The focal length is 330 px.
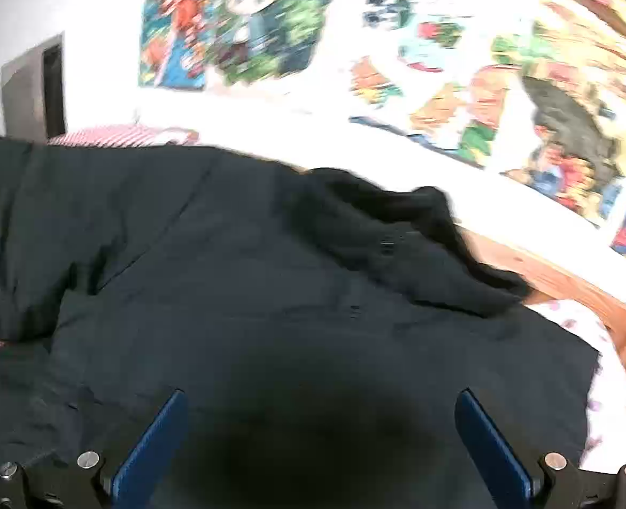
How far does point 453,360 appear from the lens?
257mm

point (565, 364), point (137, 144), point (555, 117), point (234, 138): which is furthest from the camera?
point (234, 138)

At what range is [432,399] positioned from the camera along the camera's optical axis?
8.58 inches

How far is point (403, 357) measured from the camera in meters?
0.251

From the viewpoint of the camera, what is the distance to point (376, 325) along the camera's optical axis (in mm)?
290

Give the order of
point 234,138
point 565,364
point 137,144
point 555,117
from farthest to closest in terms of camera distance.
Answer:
point 234,138 → point 555,117 → point 137,144 → point 565,364

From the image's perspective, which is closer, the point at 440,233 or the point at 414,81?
the point at 440,233

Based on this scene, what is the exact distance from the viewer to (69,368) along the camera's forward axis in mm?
181

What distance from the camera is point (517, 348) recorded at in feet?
0.862

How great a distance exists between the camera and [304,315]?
27.8 cm

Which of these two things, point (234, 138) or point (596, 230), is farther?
point (234, 138)

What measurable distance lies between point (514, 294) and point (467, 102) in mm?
343

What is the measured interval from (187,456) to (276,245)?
0.202 metres

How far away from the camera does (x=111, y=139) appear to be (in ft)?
1.103

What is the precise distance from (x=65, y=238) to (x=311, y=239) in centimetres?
23.5

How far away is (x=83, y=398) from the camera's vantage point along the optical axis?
0.555 ft

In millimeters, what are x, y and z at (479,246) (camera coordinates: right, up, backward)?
(270, 19, -492)

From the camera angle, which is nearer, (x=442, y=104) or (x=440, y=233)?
(x=440, y=233)

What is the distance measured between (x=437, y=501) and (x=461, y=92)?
0.536 metres

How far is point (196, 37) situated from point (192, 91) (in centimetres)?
12.9

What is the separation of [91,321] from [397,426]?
0.774ft

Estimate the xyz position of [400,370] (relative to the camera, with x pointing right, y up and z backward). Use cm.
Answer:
(6.7, -8.7, -23.6)

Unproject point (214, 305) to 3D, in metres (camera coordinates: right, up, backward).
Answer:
(-0.077, -0.038, -0.247)
